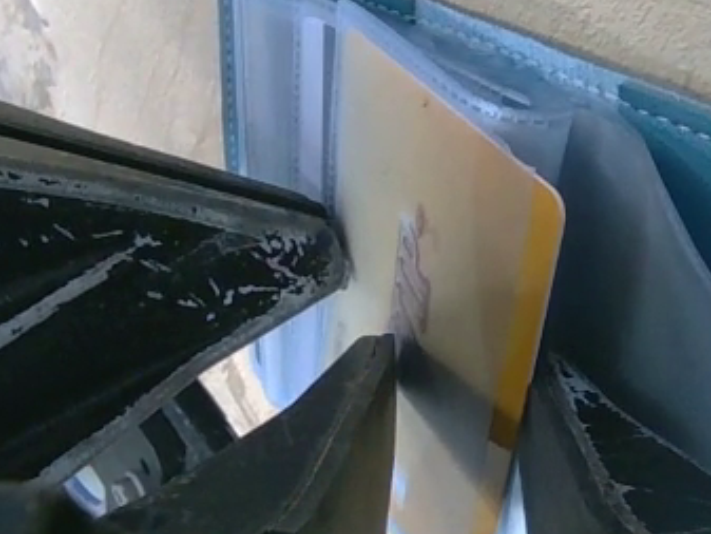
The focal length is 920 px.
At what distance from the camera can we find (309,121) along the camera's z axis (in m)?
0.159

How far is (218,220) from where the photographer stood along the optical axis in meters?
0.143

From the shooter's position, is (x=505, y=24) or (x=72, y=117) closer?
(x=505, y=24)

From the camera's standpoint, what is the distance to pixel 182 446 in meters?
0.308

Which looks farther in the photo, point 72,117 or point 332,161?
point 72,117

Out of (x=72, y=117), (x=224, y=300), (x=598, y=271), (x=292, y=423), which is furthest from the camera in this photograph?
(x=72, y=117)

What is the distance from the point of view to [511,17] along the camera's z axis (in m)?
0.129

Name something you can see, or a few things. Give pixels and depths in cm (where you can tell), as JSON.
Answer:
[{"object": "yellow card", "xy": [460, 248], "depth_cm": 12.6}, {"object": "clear sleeve", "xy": [650, 292]}]

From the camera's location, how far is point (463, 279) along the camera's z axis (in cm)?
12.7

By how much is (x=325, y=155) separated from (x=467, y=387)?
4.8 cm

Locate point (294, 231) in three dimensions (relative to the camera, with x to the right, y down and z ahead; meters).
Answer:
(-0.009, -0.006, 0.150)

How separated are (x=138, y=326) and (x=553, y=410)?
0.224ft

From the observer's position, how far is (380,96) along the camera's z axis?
0.136 m

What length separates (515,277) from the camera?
11.5 cm

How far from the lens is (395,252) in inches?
5.60

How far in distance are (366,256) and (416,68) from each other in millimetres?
35

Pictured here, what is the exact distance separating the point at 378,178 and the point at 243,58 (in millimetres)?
49

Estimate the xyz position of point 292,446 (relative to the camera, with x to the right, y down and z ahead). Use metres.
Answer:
(-0.006, 0.018, 0.094)
